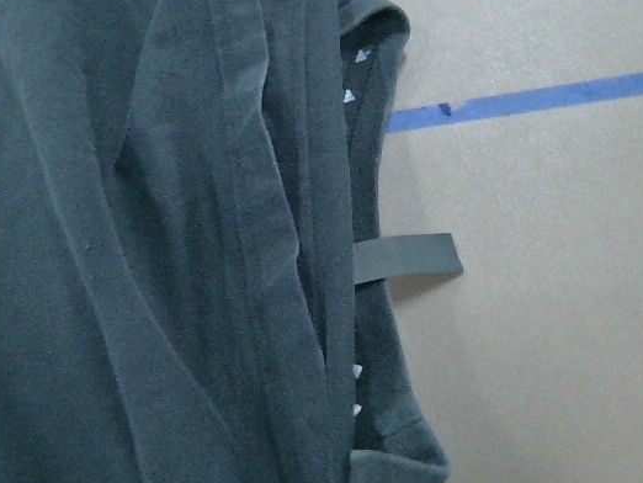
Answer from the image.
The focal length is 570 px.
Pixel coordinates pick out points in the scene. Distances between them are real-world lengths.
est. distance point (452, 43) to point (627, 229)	11 cm
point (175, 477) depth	18 cm
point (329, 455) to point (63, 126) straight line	16 cm
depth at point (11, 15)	24 cm
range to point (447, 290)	21 cm
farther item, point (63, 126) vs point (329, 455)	point (63, 126)
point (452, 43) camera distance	25 cm
